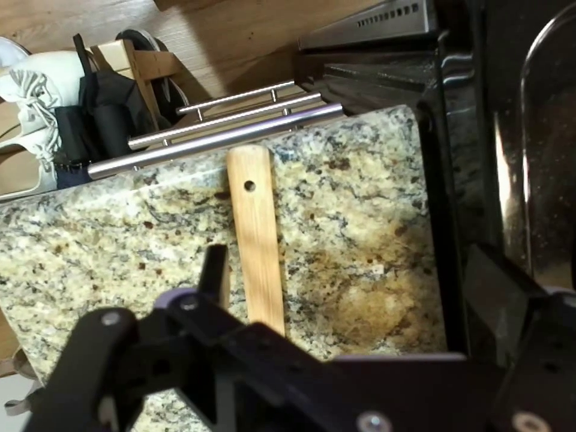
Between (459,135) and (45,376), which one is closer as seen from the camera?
(459,135)

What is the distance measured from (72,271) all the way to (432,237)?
0.224m

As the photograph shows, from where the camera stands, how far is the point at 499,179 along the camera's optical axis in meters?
0.205

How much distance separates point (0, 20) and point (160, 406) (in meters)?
1.036

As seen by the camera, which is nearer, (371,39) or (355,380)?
(355,380)

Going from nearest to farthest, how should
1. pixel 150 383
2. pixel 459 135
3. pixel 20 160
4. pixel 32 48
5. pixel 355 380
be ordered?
pixel 355 380 → pixel 150 383 → pixel 459 135 → pixel 20 160 → pixel 32 48

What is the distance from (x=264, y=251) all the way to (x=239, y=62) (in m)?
0.865

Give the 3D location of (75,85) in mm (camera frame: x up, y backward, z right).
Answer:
(173, -571, -281)

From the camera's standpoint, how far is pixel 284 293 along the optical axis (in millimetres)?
282

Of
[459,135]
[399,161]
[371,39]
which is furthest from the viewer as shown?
[371,39]

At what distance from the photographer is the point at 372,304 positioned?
0.945 feet

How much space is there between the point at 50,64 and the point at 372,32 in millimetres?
444

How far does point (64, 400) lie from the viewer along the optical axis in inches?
3.13

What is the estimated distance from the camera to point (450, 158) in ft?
0.759

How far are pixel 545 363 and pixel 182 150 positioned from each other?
0.936ft

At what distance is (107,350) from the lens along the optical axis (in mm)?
93

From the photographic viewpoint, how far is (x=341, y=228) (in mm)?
270

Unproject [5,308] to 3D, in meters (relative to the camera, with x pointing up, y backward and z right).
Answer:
(-0.060, -0.275, -0.181)

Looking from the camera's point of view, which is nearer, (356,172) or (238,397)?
(238,397)

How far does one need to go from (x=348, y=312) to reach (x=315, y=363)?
20.8 cm

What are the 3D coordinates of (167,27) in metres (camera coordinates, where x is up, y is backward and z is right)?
(0.432, -1.000, -0.276)

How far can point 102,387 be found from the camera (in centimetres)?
8.3

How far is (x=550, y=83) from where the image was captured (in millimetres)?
194
